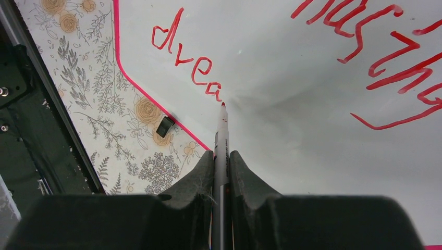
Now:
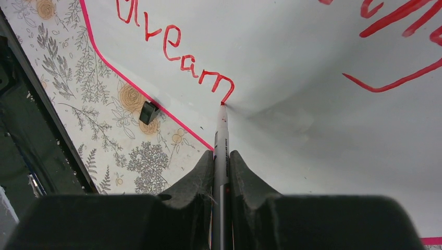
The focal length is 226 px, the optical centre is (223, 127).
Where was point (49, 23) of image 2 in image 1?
[71, 36]
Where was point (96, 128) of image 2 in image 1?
[110, 137]
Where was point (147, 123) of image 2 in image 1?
[163, 135]
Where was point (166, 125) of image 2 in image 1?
[179, 138]
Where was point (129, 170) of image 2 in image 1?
[140, 178]
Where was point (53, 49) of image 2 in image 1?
[73, 61]
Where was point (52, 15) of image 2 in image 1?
[75, 29]
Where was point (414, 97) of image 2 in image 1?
[404, 135]
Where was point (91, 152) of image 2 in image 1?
[103, 160]
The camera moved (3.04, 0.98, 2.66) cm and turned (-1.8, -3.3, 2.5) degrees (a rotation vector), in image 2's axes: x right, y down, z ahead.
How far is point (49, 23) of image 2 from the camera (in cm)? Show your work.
Match in image 1: (71, 36)
Lens distortion: small
With the camera's turn undone = (71, 36) rotated by (1.8, 3.3, -2.5) degrees = (84, 37)
Parallax in x = 84 - 49 = 35 px
Pixels from centre = 84 - 223 = -139 px
Depth = (focal length * move right - pixels from centre * move ahead) / parallax = (226 * 3.04 - (-139) * 2.66) / 35 = (687.04 - (-369.74)) / 35 = 1056.78 / 35 = 30.2 cm
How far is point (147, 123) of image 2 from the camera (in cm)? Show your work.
Match in image 1: (163, 135)
Lens distortion: small
With the camera's turn undone = (163, 135) rotated by (1.8, 3.3, -2.5) degrees = (177, 130)
Parallax in x = 177 - 147 = 30 px
Pixels from centre = 177 - 223 = -46 px
Depth = (focal length * move right - pixels from centre * move ahead) / parallax = (226 * 3.04 - (-46) * 2.66) / 30 = (687.04 - (-122.36)) / 30 = 809.4 / 30 = 27.0 cm
